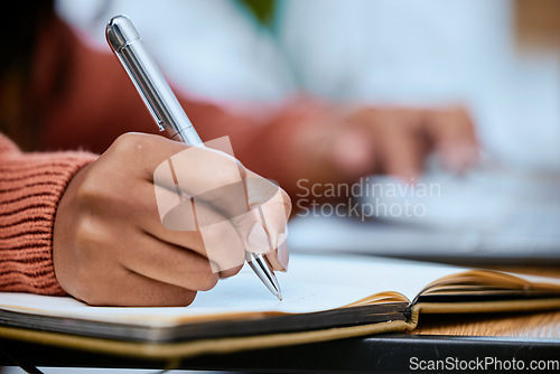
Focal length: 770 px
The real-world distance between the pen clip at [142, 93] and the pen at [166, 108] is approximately 0.012 meters.
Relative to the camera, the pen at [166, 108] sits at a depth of 0.313 meters.
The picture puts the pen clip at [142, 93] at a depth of 0.316 meters.
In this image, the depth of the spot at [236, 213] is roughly 0.284 meters.
